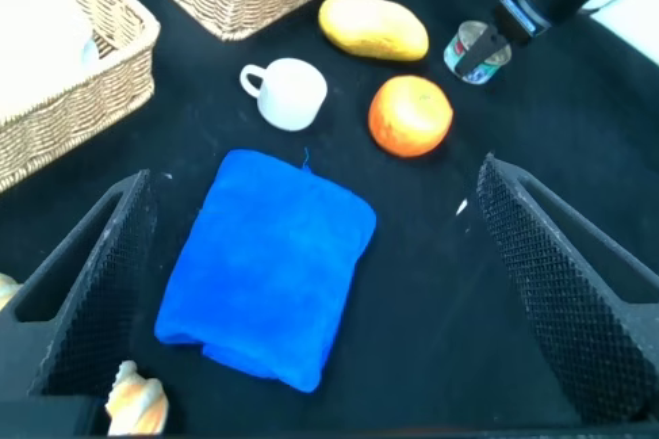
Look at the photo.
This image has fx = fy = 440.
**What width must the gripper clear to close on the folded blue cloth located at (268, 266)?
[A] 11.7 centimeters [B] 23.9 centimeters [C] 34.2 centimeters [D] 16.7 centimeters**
A

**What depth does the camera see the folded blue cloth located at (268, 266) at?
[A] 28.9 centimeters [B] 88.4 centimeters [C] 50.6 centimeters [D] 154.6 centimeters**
A

